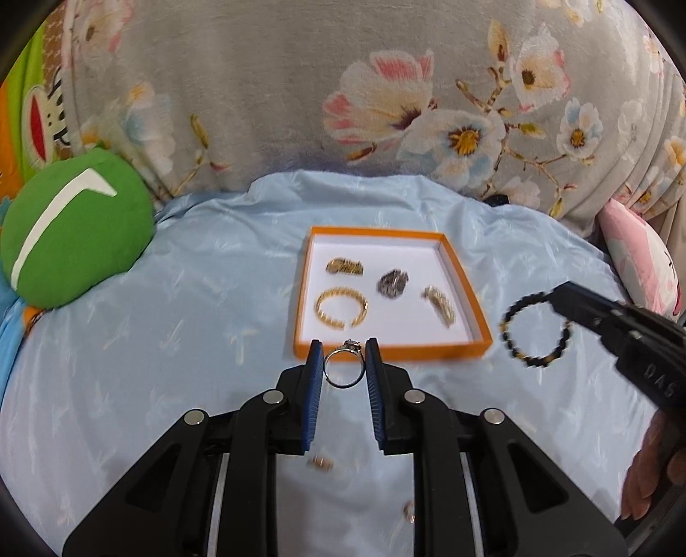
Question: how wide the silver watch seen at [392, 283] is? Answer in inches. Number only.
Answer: 1.3

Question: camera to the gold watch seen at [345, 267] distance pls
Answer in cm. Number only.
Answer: 35.1

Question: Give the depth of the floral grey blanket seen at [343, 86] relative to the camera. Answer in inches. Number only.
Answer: 13.0

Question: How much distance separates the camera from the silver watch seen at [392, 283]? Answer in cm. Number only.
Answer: 32.4

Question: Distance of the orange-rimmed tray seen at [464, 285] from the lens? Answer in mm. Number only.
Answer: 319

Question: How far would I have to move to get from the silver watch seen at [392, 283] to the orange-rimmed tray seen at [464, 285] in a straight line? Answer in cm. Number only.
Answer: 9.7

